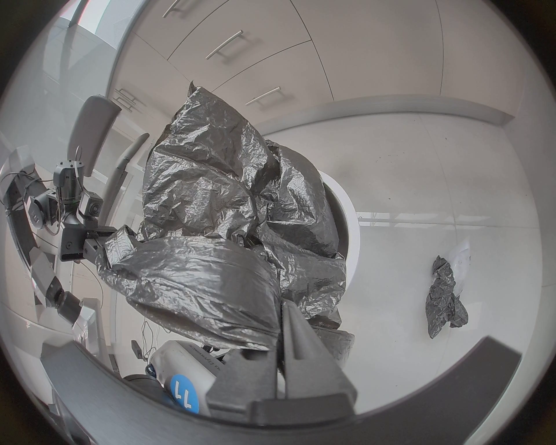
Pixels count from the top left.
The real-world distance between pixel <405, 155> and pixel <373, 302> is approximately 43.5cm.
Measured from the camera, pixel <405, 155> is 34.8cm away.
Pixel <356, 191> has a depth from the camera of 39.7cm.
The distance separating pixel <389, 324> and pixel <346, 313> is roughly 10.5cm.
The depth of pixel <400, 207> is 32.2cm.
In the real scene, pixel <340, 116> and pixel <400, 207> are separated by 44.9cm, point to point.
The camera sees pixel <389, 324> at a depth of 24.6cm.
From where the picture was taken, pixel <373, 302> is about 28.7cm away.
